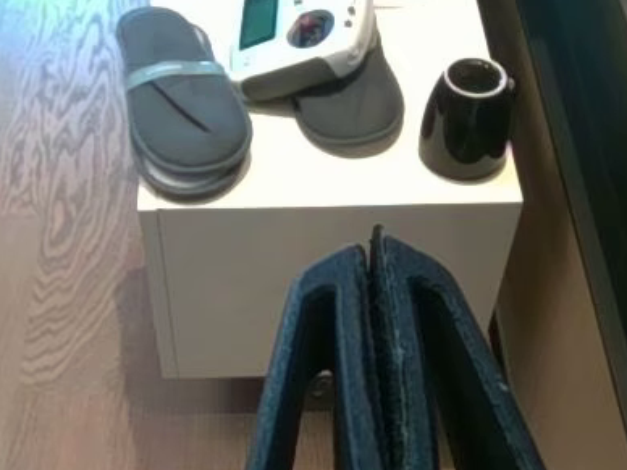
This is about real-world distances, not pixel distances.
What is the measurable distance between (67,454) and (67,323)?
0.676ft

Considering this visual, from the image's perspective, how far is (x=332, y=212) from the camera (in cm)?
102.5

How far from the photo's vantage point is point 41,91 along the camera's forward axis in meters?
1.71

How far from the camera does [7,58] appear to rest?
1761 millimetres

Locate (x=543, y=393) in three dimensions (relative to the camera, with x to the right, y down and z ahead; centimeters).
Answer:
(24.6, 17.4, 112.2)

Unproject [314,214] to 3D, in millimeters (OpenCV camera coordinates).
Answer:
(-6, -20, 1023)

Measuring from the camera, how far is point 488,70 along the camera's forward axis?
3.354 feet

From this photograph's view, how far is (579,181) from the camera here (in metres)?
1.04

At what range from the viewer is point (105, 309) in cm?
141.6

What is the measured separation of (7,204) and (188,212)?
0.63 m

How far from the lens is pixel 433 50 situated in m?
1.18

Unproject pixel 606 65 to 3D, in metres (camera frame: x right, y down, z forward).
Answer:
(0.263, -0.154, 0.961)

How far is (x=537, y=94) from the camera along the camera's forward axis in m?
1.16

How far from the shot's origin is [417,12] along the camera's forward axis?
1226 mm

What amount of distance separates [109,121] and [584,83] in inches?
34.86
